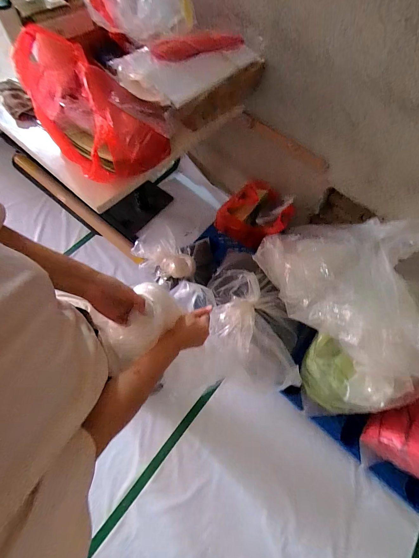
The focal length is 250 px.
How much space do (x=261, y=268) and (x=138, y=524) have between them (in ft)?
4.098

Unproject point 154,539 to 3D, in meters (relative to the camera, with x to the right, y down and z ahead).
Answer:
(-0.236, 1.113, 1.079)

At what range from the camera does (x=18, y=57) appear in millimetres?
751

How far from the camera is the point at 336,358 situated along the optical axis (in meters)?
0.989

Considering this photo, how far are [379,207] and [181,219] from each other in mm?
1113

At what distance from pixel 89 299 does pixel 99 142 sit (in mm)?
554

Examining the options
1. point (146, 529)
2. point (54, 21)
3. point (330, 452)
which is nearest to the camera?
point (54, 21)

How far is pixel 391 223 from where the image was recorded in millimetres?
960

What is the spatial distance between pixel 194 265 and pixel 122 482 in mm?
1061

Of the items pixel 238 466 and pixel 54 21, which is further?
pixel 238 466

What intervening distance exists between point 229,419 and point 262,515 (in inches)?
15.99

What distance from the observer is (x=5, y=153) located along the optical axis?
5.263ft

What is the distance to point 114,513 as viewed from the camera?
3.614 ft

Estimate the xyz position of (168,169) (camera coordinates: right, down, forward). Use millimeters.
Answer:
(-274, -739, 1699)

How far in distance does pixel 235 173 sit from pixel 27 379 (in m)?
1.585

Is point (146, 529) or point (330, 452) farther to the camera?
point (330, 452)

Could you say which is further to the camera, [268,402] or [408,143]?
[268,402]

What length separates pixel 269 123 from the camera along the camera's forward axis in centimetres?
122.2

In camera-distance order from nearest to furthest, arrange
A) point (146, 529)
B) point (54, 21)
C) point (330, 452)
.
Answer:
1. point (54, 21)
2. point (146, 529)
3. point (330, 452)

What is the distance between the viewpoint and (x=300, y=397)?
3.908 feet

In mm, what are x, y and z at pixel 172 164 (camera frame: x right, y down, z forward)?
(-244, -758, 1670)

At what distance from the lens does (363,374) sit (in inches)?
34.96

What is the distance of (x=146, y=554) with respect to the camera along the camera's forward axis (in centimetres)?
105.8
